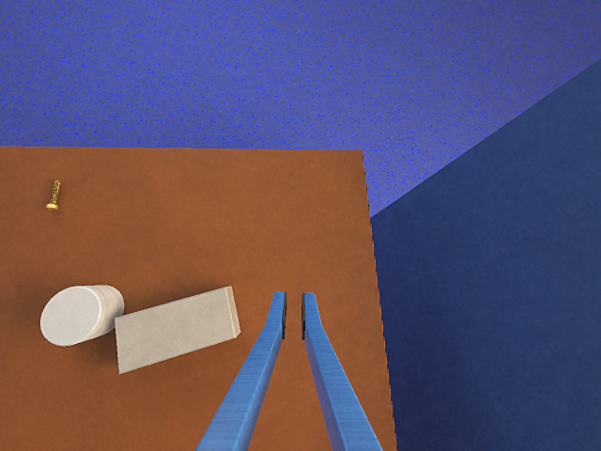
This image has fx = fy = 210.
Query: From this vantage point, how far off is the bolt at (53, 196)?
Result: Around 0.259 metres.
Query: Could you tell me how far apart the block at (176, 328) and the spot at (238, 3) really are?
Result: Around 1.808 metres.
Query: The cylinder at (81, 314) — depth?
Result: Around 0.208 metres.
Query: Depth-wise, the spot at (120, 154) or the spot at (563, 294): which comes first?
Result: The spot at (563, 294).
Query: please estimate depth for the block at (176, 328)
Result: Around 0.216 metres.
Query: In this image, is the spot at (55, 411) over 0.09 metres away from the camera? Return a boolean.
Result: True
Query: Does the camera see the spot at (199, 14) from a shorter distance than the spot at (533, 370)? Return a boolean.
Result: False
